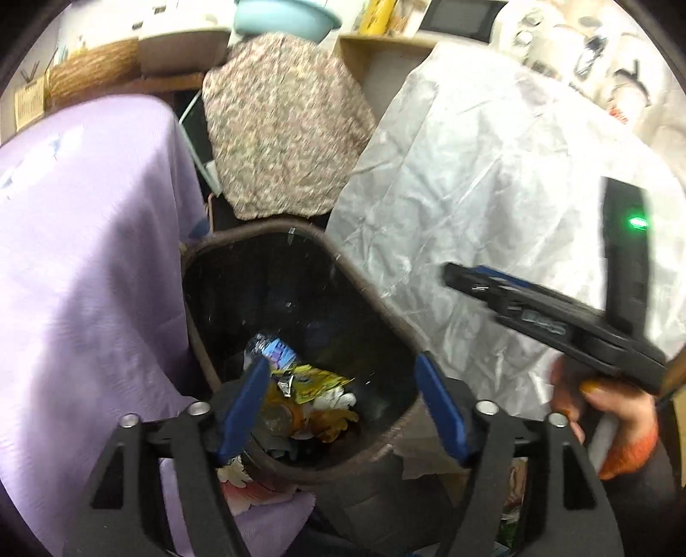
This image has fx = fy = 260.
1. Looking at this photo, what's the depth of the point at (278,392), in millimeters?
Roughly 383 millimeters from the viewpoint.
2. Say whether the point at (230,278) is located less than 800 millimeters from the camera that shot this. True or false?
True.
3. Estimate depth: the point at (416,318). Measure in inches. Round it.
Maybe 23 inches.
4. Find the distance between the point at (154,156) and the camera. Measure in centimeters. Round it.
About 11 centimeters from the camera.
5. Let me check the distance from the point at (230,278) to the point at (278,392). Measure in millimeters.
I get 190 millimeters.
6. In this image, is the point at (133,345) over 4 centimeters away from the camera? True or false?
True.
